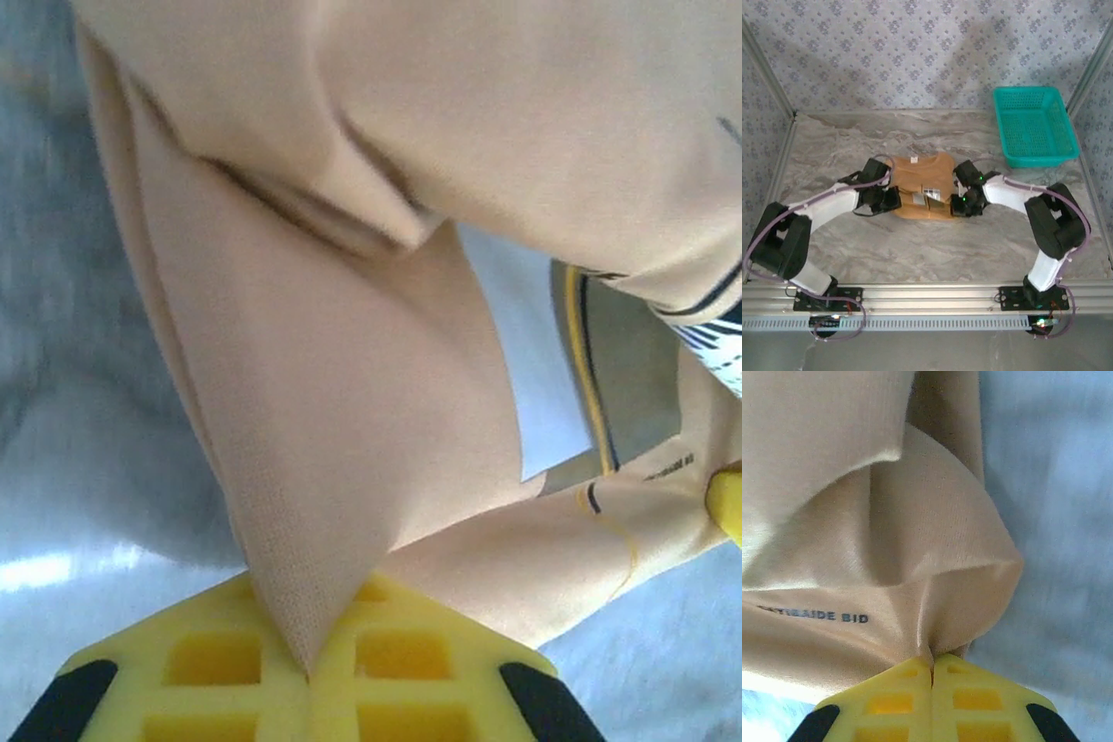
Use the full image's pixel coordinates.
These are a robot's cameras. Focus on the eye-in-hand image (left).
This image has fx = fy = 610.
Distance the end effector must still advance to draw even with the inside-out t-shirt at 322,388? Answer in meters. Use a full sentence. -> For the fingertips to be even with the inside-out t-shirt at 322,388, the arm must advance 0.007 m.
